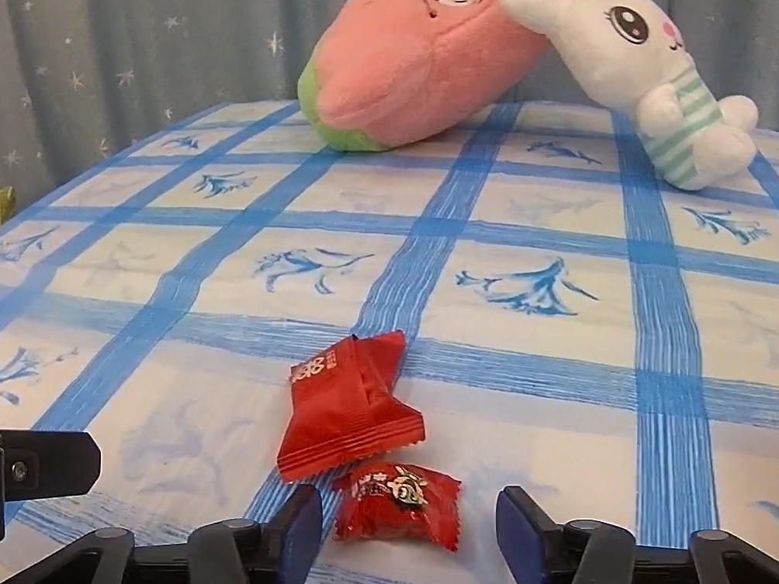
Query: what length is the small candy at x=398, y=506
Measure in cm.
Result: My estimate is 3.4 centimetres.
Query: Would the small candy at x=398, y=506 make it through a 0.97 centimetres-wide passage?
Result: nope
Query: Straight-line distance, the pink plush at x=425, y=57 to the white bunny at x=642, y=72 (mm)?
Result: Around 141 millimetres, point to point.
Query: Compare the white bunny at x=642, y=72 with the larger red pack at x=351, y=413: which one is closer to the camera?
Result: The larger red pack is in front.
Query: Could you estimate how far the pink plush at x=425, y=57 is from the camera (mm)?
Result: The depth is 347 millimetres.
